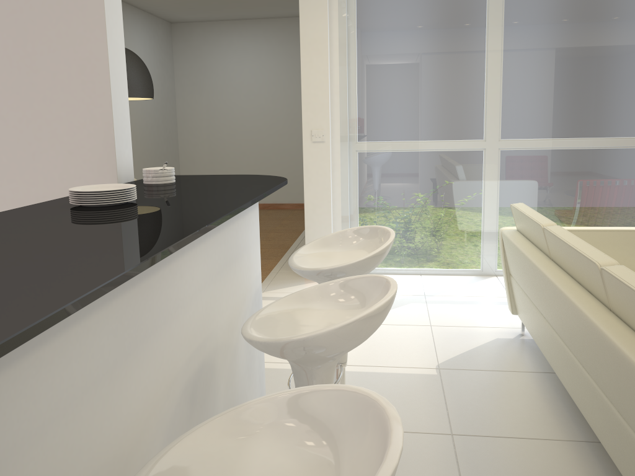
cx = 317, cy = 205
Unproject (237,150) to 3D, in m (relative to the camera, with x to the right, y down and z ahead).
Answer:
(-1.37, -0.95, 9.47)

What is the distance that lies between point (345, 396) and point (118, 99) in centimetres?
191

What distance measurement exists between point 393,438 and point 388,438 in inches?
0.5

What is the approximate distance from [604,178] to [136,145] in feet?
20.0

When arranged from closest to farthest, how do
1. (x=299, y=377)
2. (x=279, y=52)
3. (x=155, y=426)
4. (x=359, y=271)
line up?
1. (x=155, y=426)
2. (x=299, y=377)
3. (x=359, y=271)
4. (x=279, y=52)

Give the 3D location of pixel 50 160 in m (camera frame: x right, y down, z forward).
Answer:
(-1.19, -0.20, 2.45)

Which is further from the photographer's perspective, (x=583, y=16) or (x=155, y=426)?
(x=583, y=16)

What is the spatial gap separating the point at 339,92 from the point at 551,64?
6.18ft

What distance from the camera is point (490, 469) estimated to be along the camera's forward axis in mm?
2313

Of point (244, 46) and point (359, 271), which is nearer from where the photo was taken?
point (359, 271)

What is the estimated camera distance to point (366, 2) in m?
4.96

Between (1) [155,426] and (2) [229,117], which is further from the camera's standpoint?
(2) [229,117]

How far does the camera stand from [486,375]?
316 centimetres

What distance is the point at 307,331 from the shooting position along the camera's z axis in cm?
153

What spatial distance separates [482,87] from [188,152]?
5963 mm

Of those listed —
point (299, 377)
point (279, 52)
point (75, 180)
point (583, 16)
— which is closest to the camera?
point (299, 377)

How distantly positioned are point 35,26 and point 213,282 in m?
1.48

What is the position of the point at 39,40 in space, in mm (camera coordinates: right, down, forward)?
(-1201, -713, 2371)

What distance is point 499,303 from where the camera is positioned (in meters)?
4.39

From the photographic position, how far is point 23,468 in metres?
0.85

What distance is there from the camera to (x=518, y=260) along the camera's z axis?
318 cm

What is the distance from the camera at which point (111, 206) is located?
176 centimetres

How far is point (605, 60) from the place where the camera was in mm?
4776
